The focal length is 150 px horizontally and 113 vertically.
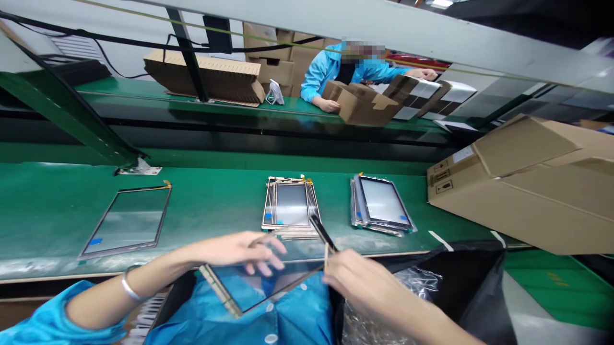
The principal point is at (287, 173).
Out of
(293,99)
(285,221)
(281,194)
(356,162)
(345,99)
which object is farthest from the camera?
(293,99)

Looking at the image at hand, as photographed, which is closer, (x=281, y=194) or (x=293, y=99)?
(x=281, y=194)

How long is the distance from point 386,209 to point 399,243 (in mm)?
116

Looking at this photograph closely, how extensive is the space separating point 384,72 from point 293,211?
157.9 cm

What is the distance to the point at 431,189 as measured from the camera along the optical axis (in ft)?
1.87

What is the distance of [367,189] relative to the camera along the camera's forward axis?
482mm

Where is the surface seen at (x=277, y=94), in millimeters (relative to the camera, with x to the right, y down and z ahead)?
(-59, -642, 936)

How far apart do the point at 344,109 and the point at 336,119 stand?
4.39 inches

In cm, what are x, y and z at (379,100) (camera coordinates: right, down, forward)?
(55.1, -58.7, 91.6)

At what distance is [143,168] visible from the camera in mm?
436

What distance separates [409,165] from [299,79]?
1082 millimetres

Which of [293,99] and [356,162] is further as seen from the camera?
[293,99]

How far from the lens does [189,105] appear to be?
882 millimetres

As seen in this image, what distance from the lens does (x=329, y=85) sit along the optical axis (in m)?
1.10

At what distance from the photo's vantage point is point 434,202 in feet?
1.72

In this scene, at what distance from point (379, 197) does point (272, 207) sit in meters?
0.32

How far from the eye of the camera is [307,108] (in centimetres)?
113.6

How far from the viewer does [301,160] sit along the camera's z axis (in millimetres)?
657

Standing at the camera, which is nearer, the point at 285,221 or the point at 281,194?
the point at 285,221

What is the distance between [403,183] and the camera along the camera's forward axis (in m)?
0.61

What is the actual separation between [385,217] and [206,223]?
0.46 meters

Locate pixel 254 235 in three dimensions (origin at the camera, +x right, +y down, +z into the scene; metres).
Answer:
(-0.053, 0.133, 0.249)

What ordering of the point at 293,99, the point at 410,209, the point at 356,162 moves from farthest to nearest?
the point at 293,99, the point at 356,162, the point at 410,209
